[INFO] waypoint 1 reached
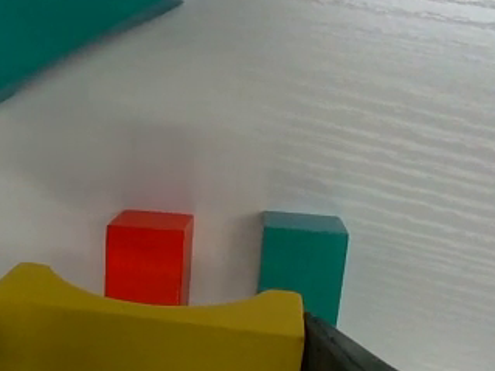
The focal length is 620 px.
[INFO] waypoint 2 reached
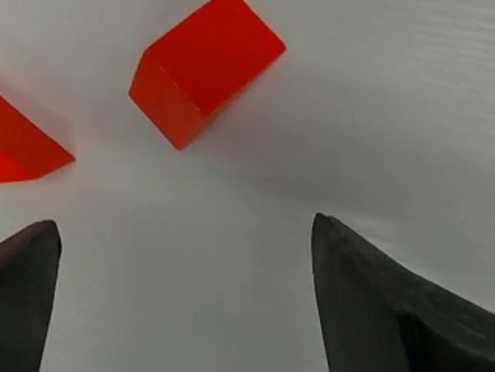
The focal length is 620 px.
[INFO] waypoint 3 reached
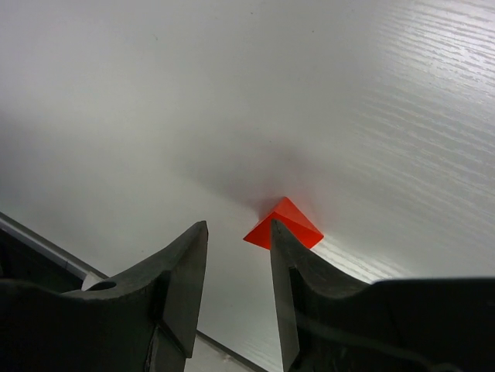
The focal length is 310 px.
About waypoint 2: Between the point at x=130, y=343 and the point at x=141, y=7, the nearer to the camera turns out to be the point at x=141, y=7.
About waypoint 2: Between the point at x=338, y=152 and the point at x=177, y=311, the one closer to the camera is the point at x=338, y=152.
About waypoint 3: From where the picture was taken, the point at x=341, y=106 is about 16.7 centimetres away.
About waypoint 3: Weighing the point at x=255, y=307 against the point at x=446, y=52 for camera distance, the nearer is the point at x=446, y=52.
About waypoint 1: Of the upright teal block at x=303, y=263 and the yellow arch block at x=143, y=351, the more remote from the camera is the upright teal block.
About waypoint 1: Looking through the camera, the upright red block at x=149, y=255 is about 18.6 centimetres away.
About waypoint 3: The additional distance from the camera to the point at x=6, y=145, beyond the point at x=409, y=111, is 8.8 centimetres.
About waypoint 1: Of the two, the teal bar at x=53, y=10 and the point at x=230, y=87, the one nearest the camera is the teal bar at x=53, y=10.
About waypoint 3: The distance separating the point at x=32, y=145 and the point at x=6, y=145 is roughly 2.8 centimetres.
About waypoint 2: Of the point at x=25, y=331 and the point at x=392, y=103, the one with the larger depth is the point at x=392, y=103.
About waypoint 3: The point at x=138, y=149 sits 21.0 centimetres from the camera.
